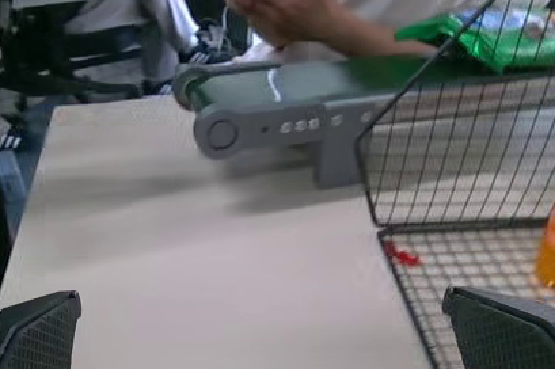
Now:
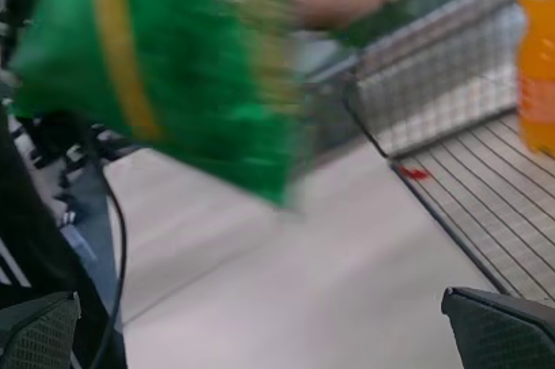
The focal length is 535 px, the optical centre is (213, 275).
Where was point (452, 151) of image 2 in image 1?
[452, 248]
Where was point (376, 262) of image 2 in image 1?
[329, 351]
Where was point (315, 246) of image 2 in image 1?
[263, 300]
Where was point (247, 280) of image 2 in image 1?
[167, 311]
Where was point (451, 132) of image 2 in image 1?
[456, 225]
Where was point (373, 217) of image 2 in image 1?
[342, 292]
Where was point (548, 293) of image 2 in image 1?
out of view
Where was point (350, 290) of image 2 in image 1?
out of view
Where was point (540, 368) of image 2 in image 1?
on the gripper
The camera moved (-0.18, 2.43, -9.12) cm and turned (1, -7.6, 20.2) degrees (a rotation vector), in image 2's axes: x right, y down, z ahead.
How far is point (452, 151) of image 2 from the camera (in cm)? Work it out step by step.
Match in image 1: (452, 248)
Lens distortion: small
Without the rotation = (452, 248) rotated by (-1, 7.6, -20.2) degrees = (516, 156)
Shift in x = 516 - 452 = 64 px
Pixels from centre = 516 - 213 = 303 px
Depth = (focal length * move right - pixels from centre * move ahead) / shift = (535 * (-0.18) - 303 * (-9.12)) / 64 = (-96.3 - (-2763.36)) / 64 = 2667.06 / 64 = 41.7 cm
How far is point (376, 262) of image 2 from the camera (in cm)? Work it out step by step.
Match in image 1: (329, 351)
Lens distortion: small
Without the rotation = (329, 351) rotated by (-1, 7.6, -20.2) degrees = (427, 304)
Shift in x = 427 - 376 = 51 px
Pixels from centre = 427 - 213 = 214 px
Depth = (focal length * move right - pixels from centre * move ahead) / shift = (535 * (-0.18) - 214 * (-9.12)) / 51 = (-96.3 - (-1951.68)) / 51 = 1855.38 / 51 = 36.4 cm
